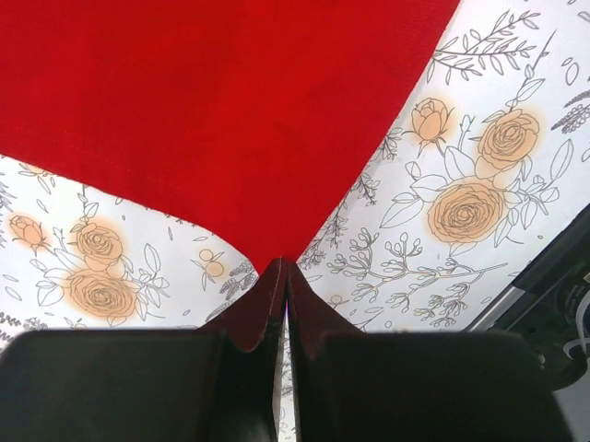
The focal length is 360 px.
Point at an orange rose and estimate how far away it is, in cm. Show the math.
Location: (466, 212)
Opposite edges: (429, 211), (502, 211)
Apparent size = 502 − 429 = 73 px
Actual size ≈ 3.9 cm
Distance = focal length × actual size ÷ apparent size = 360 × 3.9 ÷ 73 = 19.2 cm
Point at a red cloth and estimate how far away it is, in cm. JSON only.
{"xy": [232, 115], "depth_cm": 16.4}
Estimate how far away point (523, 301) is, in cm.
22.3
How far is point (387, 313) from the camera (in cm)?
22.9
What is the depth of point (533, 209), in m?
0.19
